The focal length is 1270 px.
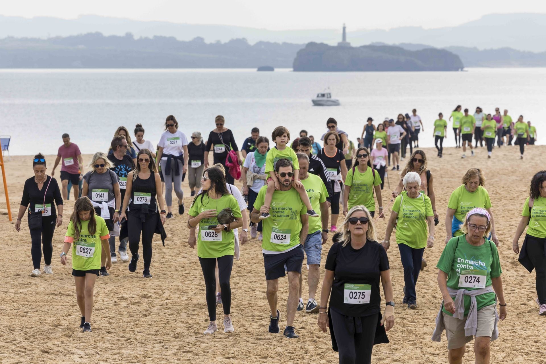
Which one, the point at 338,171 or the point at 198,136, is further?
the point at 198,136

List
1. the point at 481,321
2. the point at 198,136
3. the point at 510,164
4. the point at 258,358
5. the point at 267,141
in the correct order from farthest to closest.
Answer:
1. the point at 510,164
2. the point at 198,136
3. the point at 267,141
4. the point at 258,358
5. the point at 481,321

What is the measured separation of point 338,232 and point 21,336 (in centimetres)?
478

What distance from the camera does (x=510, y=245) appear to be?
2136 centimetres

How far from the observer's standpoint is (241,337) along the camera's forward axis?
13.5 m

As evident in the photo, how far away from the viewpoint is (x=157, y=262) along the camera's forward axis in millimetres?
20094

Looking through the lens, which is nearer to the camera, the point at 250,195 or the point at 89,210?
the point at 89,210

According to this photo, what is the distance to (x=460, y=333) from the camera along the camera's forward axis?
1035 cm

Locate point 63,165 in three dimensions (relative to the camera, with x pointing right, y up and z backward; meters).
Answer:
(-4.60, 0.35, -27.84)

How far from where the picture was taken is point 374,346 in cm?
1314

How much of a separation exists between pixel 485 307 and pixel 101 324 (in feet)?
18.6

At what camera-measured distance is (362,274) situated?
9.54 m

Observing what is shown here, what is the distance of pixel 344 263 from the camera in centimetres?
962

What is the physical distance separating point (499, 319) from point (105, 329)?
473 cm

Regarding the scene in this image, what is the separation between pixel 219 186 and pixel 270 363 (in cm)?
205

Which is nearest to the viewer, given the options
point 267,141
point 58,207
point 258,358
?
point 258,358

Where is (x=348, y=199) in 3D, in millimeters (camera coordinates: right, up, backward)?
(1095, -250, -18453)

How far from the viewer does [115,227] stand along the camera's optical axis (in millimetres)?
18109

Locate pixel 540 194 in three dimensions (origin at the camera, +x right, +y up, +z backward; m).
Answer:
(3.02, -0.15, -14.29)

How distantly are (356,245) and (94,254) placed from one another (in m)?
4.55

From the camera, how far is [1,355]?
40.9 feet

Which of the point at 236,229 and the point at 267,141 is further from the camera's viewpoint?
the point at 267,141

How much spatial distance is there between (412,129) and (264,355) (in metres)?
37.8
